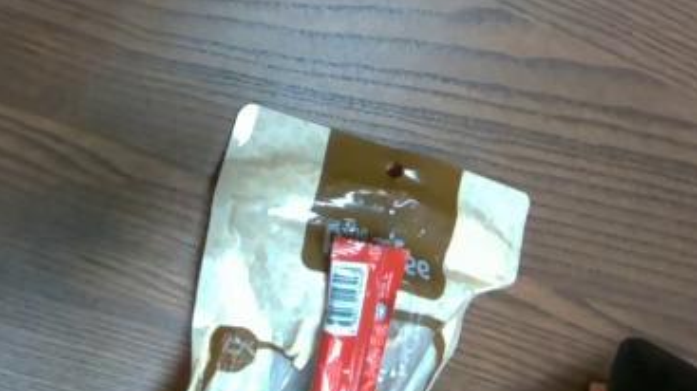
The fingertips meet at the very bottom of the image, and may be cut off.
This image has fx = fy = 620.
(1) From the tips of the fingers, how far is it to the small barcode located at (346, 293)?
Solution: 17.4 centimetres.
